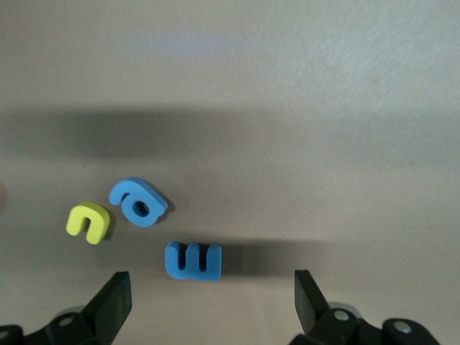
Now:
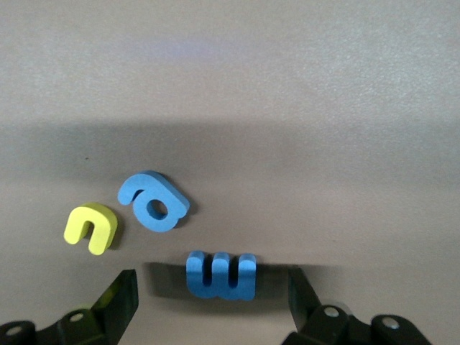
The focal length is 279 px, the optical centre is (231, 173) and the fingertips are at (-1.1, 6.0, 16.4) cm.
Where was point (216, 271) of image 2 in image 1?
[189, 258]
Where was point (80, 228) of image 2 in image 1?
[79, 223]
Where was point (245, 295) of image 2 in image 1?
[213, 277]
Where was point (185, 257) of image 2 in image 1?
[164, 246]
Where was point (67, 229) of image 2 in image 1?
[68, 223]
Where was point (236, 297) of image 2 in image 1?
[205, 279]
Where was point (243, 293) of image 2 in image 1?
[211, 276]
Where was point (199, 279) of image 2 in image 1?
[175, 264]
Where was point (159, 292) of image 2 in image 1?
[144, 273]
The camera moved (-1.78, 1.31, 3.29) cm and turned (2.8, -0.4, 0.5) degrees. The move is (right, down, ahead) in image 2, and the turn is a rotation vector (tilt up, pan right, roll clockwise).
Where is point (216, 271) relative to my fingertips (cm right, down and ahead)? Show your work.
Match in image 1: (189, 258)
Lens distortion: small
Without the rotation = (189, 258) rotated by (-2.8, 0.4, -0.5) degrees = (191, 273)
Disparity in x = 191 − 216 = -25 px
Pixels from centre = 191 − 231 = -40 px
Depth = (focal length × move right − pixels from centre × move ahead) / disparity = (279 × (-1.78) − (-40) × 3.29) / (-25) = (-496.62 − (-131.6)) / (-25) = -365.02 / (-25) = 14.6 cm
Right of the camera = (x − centre x) × depth / focal length = (216 − 231) × 14.6 / 279 = -0.8 cm
Down from the camera = (y − centre y) × depth / focal length = (271 − 173) × 14.6 / 279 = 5.1 cm
Offset = (right, down, depth) − fingertips = (-0.8, 5.1, 14.6) − (-1.1, 6.0, 16.4) = (0.3, -0.9, -1.8) cm
Would the fingertips close on that exact spot? maybe
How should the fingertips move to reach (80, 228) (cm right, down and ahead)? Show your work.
Match in image 1: (79, 223)
Lens distortion: small
Without the rotation = (79, 223) rotated by (-2.8, 0.4, -0.5) degrees = (80, 238)
Disparity in y = 238 − 228 = 10 px
Pixels from centre = 238 − 173 = 65 px
Depth = (focal length × move down − pixels from centre × move ahead) / disparity = (279 × 1.31 − 65 × 3.29) / 10 = (365.49 − 213.85) / 10 = 151.64 / 10 = 15.2 cm
Right of the camera = (x − centre x) × depth / focal length = (80 − 231) × 15.2 / 279 = -8.2 cm
Down from the camera = (y − centre y) × depth / focal length = (228 − 173) × 15.2 / 279 = 3.0 cm
Offset = (right, down, depth) − fingertips = (-8.2, 3.0, 15.2) − (-1.1, 6.0, 16.4) = (-7.1, -3.0, -1.2) cm
Would the fingertips close on that exact spot? no
